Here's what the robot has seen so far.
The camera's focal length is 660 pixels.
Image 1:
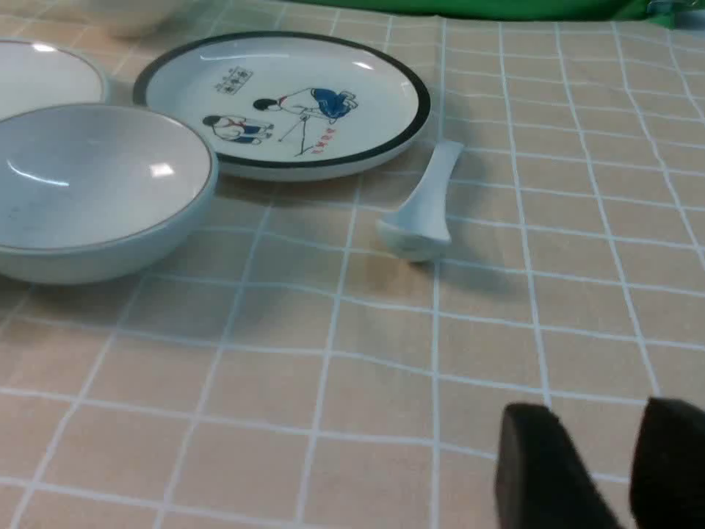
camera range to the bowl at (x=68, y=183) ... 36.2 centimeters
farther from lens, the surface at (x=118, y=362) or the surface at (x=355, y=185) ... the surface at (x=355, y=185)
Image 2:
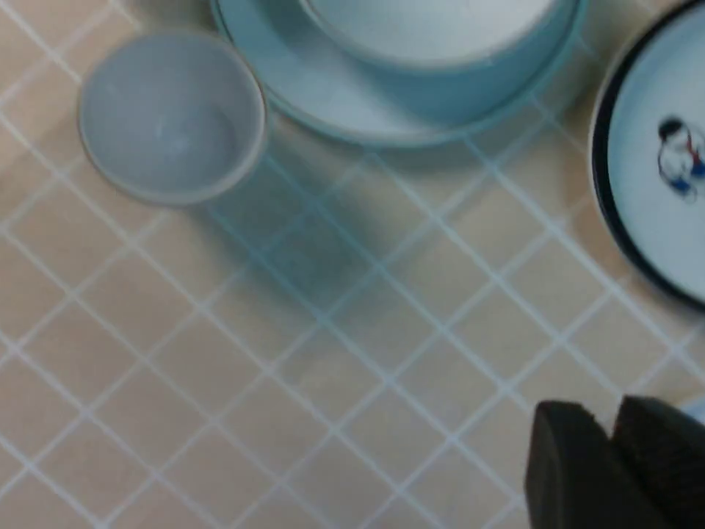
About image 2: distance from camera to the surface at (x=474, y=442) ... 34.6 centimeters
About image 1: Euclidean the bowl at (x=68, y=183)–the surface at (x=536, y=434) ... 32.8 centimeters
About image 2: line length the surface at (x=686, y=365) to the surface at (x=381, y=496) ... 17.5 centimeters
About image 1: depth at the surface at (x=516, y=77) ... 53.4 centimeters
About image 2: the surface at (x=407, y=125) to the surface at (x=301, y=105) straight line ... 5.2 centimeters
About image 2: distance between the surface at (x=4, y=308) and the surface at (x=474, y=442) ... 24.5 centimeters
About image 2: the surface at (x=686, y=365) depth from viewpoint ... 35.2 centimeters
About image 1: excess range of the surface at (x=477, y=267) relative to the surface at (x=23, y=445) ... 10.0 centimeters
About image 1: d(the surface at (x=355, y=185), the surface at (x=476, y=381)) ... 15.6 centimeters
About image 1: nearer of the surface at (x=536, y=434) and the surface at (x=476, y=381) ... the surface at (x=536, y=434)
